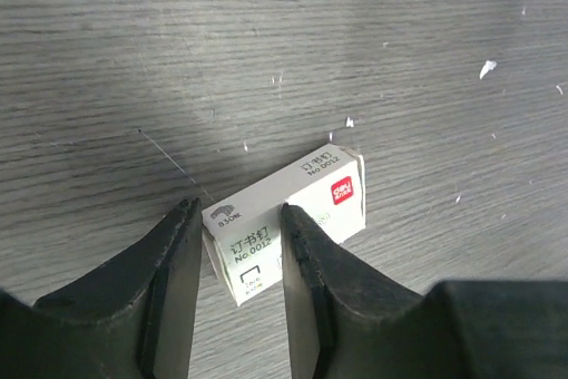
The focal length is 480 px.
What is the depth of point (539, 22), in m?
0.21
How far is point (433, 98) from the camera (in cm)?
19.0
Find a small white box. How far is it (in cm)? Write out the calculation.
Location: (321, 183)
Edge pixels: (212, 263), (363, 172)
Apparent span = sqrt((363 - 212)^2 + (263 - 172)^2) = 176 px
Real span: about 6.0 cm
Depth = focal length * real span / apparent span = 480 * 6.0 / 176 = 16.4 cm
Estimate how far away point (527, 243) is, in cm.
28.5
